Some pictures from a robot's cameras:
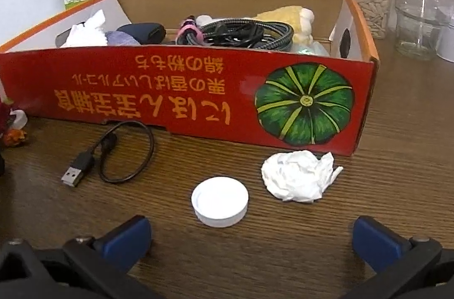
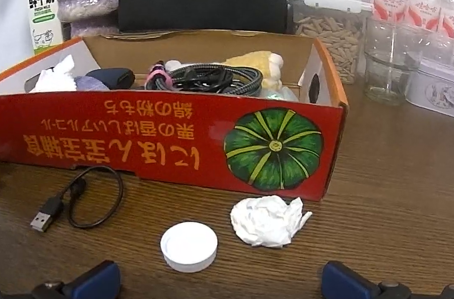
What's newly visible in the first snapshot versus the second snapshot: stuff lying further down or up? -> down
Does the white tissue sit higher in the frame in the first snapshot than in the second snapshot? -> yes
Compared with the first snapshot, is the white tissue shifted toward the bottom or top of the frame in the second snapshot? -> bottom
